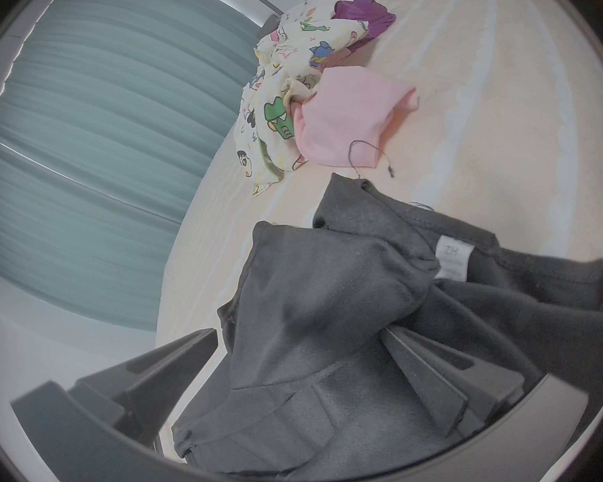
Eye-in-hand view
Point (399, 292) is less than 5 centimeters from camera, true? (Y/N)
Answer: N
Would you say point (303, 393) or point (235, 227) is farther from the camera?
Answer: point (235, 227)
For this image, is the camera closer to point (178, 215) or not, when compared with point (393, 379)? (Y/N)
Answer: N
